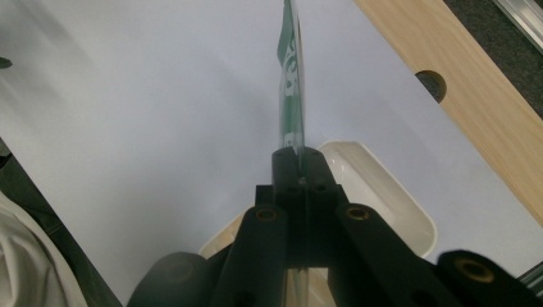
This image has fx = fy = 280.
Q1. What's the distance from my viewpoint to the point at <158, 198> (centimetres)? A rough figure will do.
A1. 38 cm

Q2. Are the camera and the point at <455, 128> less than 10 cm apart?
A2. nope

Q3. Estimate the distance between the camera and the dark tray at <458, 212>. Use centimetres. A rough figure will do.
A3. I don't see a dark tray.

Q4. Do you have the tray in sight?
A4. yep

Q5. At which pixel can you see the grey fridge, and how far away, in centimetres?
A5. This photo doesn't show any grey fridge.

